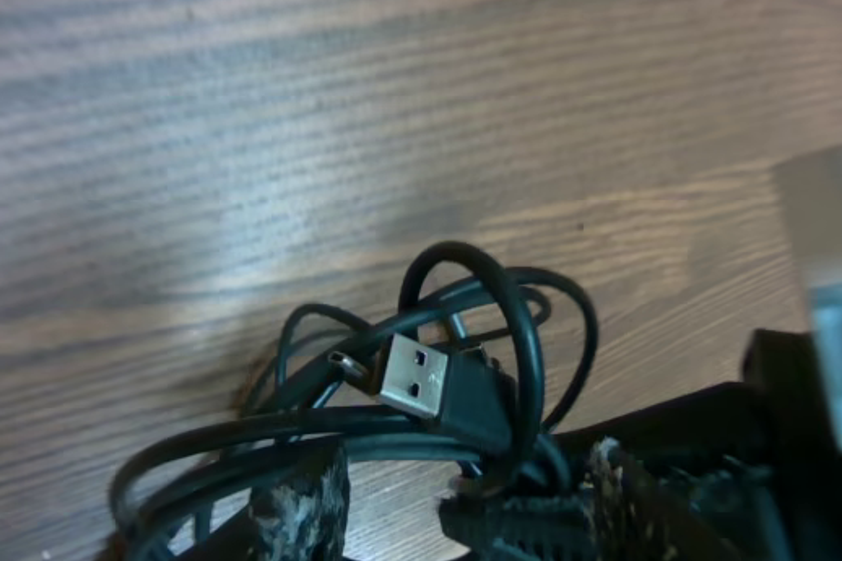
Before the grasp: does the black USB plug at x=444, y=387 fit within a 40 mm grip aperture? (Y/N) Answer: Y.
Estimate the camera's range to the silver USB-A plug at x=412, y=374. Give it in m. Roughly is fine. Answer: Depth: 0.12 m.
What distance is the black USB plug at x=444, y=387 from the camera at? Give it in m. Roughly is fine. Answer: Depth: 0.12 m.
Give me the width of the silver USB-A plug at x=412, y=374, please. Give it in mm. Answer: Roughly 15 mm.
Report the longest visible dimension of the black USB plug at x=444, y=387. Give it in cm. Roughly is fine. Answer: I'd guess 3 cm.
